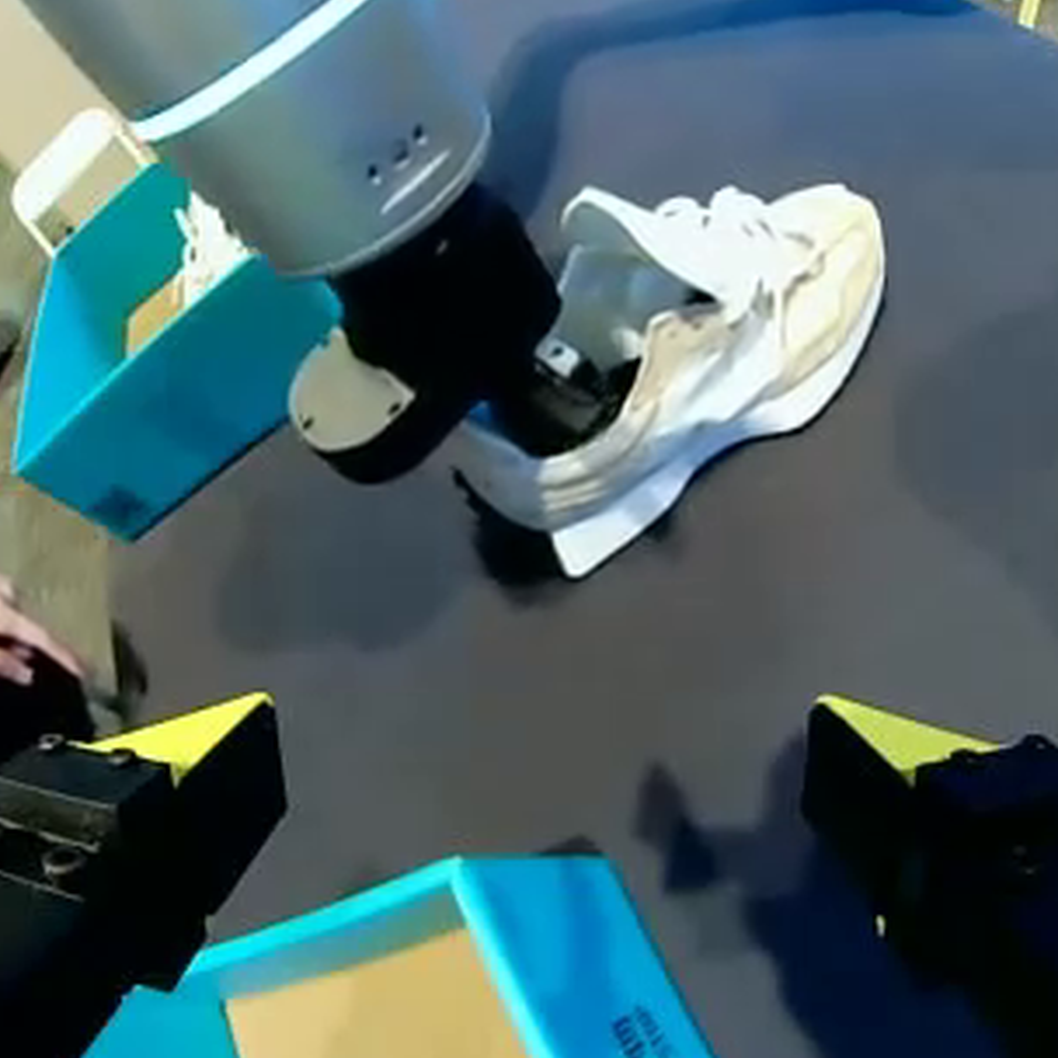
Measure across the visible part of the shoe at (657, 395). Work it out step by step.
Actual size ≈ 22.7 cm
Endpoints: (571, 575), (753, 199)
Size in the image = sqrt((753 - 571)^2 + (575 - 199)^2) = 418 px
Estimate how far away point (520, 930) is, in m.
0.211
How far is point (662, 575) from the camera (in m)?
0.392
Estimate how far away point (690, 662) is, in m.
0.361
